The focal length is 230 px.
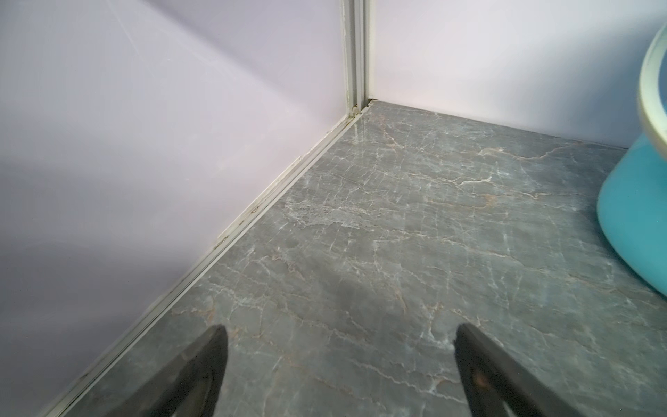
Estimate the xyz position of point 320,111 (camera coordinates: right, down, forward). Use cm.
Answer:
(-2.6, -15.7, 41.9)

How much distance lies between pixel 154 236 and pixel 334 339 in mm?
212

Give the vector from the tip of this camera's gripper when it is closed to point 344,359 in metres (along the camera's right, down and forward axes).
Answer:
(0.006, 0.059, 0.083)

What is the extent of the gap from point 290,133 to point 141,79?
0.653 ft

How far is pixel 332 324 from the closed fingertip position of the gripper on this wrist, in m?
0.11

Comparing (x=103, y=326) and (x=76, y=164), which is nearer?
(x=76, y=164)

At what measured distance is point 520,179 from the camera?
0.909 ft

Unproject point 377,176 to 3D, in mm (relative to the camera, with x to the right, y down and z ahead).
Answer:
(54, -35, 307)

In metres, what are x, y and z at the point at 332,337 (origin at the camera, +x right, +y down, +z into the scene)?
(-0.003, 0.099, 0.189)

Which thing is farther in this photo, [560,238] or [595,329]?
[560,238]

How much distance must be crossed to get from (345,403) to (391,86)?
455 millimetres

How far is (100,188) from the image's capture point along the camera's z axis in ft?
0.65

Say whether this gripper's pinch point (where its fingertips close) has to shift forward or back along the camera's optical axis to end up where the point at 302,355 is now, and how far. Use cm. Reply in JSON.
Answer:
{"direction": "forward", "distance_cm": 8.8}

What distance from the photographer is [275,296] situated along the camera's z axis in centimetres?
21.6

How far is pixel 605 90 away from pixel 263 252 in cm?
46.3

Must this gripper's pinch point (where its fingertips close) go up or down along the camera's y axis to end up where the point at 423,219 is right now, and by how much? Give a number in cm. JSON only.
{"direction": "up", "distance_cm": 3.6}

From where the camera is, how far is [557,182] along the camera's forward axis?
0.883 feet

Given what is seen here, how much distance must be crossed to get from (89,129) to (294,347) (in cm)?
22.7

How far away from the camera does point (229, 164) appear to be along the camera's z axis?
298mm

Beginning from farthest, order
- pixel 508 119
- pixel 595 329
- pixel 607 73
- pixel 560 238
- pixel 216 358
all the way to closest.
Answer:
1. pixel 508 119
2. pixel 607 73
3. pixel 560 238
4. pixel 595 329
5. pixel 216 358

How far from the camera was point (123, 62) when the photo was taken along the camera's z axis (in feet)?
0.61

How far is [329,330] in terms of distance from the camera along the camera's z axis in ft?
0.63

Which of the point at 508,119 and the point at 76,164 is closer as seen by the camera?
the point at 76,164

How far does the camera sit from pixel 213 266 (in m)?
0.24

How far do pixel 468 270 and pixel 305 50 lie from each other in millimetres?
348

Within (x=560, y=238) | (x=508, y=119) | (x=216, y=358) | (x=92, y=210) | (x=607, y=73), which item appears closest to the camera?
(x=216, y=358)

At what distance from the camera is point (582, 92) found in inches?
12.26
